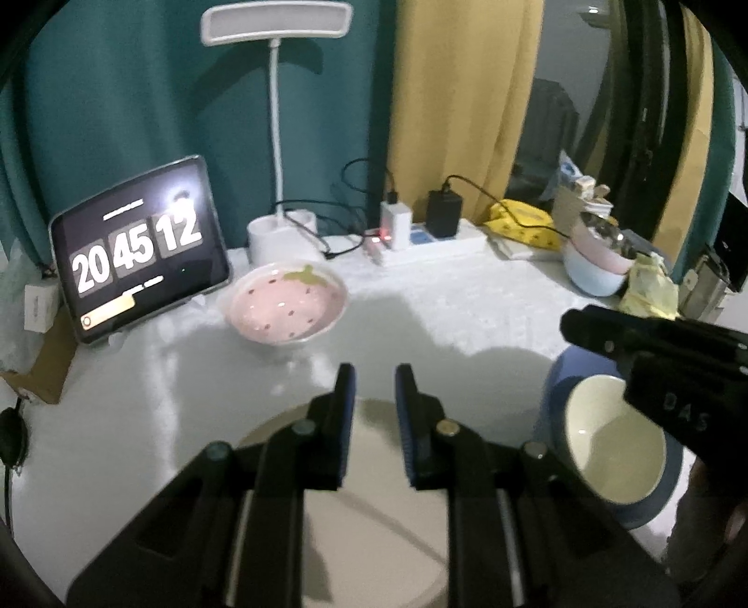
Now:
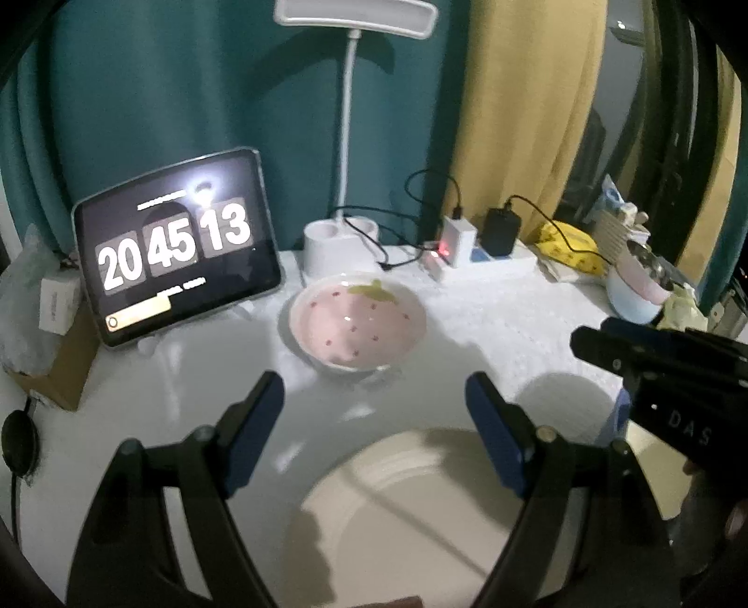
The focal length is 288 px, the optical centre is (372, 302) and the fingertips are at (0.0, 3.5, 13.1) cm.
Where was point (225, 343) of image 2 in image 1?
[180, 334]
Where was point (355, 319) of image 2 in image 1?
[291, 304]
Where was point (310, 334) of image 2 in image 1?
[249, 320]
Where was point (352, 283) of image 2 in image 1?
[286, 270]
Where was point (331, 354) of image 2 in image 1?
[269, 337]
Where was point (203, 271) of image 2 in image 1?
[160, 270]
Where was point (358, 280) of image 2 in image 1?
[292, 267]
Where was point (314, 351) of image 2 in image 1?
[253, 335]
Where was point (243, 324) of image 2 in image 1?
[195, 316]
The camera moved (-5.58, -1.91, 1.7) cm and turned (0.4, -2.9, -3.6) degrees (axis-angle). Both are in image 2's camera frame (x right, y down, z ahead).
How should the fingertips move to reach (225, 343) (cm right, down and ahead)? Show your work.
Same point in image 1: (180, 334)
Lens distortion: too large to triangulate
Depth by eye ≈ 27.8 cm
Right of the camera ≈ -15.7 cm
Down from the camera ≈ 4.5 cm
From the fingertips = (right, down, depth) − fingertips = (-15.7, 4.5, 27.8) − (0.0, 3.5, 13.1) = (-15.7, 1.0, 14.7) cm
Between the fingers? no
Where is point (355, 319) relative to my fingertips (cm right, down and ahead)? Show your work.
Same point in image 1: (291, 304)
Lens distortion: small
With the camera's turn undone = (291, 304) rotated by (-0.4, 2.9, 3.6) degrees = (306, 301)
Shift in x = 306 − 355 = -49 px
Pixels from centre = 306 − 372 = -66 px
Depth = (focal length × move right − pixels from centre × move ahead) ÷ shift = (288 × (-5.58) − (-66) × 1.7) ÷ (-49) = (-1607.04 − (-112.2)) ÷ (-49) = -1494.84 ÷ (-49) = 30.5 cm
Right of the camera = (x − centre x) × depth ÷ focal length = (355 − 372) × 30.5 ÷ 288 = -1.8 cm
Down from the camera = (y − centre y) × depth ÷ focal length = (319 − 302) × 30.5 ÷ 288 = 1.8 cm
From the fingertips = (right, down, depth) − fingertips = (-1.8, 1.8, 30.5) − (0.0, 3.5, 13.1) = (-1.8, -1.7, 17.4) cm
Between the fingers? no
